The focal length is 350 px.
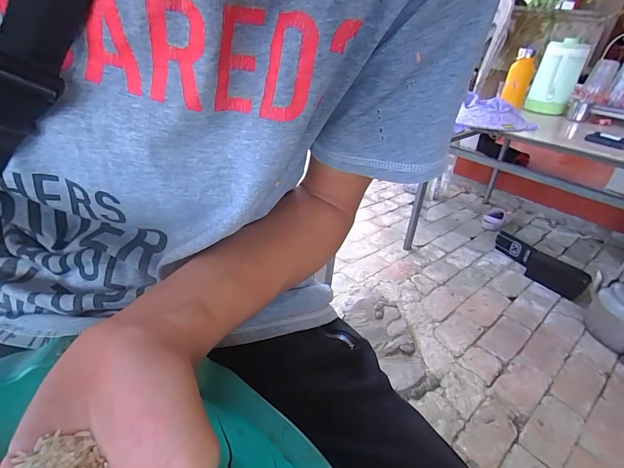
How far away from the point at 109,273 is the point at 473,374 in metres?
0.98

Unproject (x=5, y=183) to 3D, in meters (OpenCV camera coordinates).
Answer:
(-0.203, -0.033, 0.228)

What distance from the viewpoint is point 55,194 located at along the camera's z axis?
0.24 metres

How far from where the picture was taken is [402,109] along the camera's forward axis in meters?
0.26

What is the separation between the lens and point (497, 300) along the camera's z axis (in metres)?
1.25

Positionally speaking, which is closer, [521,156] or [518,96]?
[518,96]

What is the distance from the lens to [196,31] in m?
0.17

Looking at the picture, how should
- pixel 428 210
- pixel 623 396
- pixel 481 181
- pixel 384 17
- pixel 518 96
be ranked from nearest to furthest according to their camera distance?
pixel 384 17 < pixel 623 396 < pixel 518 96 < pixel 428 210 < pixel 481 181

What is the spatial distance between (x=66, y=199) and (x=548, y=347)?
1.27 metres

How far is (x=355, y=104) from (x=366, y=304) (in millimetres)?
968

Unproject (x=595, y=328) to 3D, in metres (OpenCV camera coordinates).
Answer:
(0.906, 0.302, 1.115)

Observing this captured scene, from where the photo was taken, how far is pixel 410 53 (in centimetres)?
21.6

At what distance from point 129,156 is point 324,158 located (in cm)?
15.0

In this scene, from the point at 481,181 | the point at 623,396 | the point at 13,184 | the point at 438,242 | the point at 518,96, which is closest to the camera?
the point at 13,184

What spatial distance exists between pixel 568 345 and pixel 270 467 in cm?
122.6

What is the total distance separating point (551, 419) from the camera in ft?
2.81

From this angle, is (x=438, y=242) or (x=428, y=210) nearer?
(x=438, y=242)

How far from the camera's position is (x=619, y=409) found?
91.0 centimetres

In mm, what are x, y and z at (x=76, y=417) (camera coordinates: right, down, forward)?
(-112, 87, 162)

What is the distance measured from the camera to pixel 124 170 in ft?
0.70

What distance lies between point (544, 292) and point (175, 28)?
4.954ft

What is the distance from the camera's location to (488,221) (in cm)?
173.2

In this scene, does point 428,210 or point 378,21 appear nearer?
point 378,21
